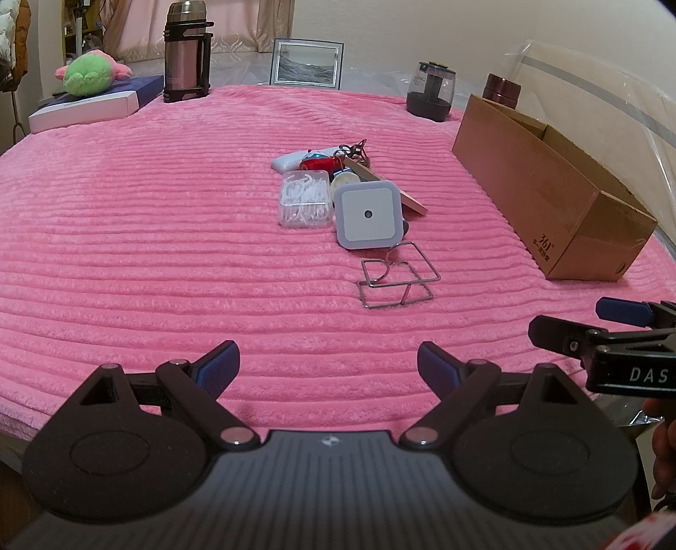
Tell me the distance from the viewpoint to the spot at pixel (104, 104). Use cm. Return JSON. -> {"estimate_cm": 53.7}
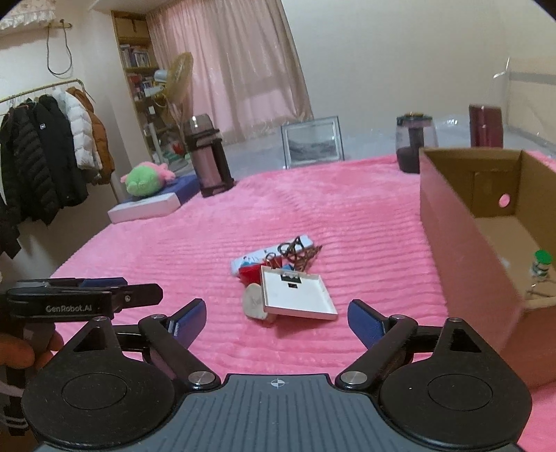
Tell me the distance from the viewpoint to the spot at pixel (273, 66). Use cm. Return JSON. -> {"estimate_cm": 182.7}
